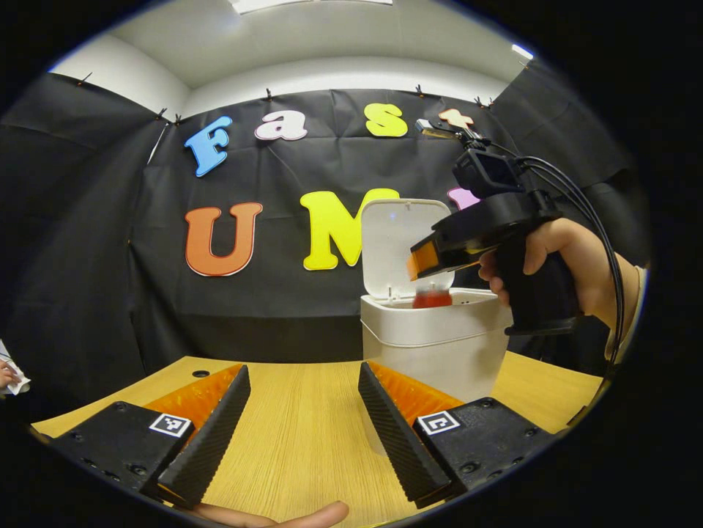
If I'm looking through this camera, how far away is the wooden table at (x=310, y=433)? From the viewpoint of this photo, the wooden table at (x=310, y=433) is 308mm away.
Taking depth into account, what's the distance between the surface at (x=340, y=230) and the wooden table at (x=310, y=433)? The Euclidean distance from the surface at (x=340, y=230) to the wooden table at (x=310, y=433) measures 638mm.
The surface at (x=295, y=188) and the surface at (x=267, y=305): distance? The Euclidean distance from the surface at (x=295, y=188) to the surface at (x=267, y=305) measures 454mm.
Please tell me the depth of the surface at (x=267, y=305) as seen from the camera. The depth of the surface at (x=267, y=305) is 675mm.
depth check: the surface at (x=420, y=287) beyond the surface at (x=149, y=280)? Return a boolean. False
